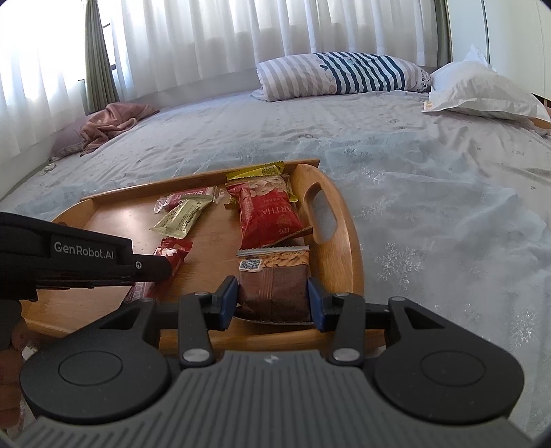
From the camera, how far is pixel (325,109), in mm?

755 millimeters

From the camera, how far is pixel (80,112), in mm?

1130 millimeters

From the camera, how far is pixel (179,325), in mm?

70 millimeters

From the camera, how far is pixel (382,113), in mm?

675 millimeters

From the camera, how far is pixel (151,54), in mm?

1284 millimeters

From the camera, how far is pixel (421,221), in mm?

218 millimeters

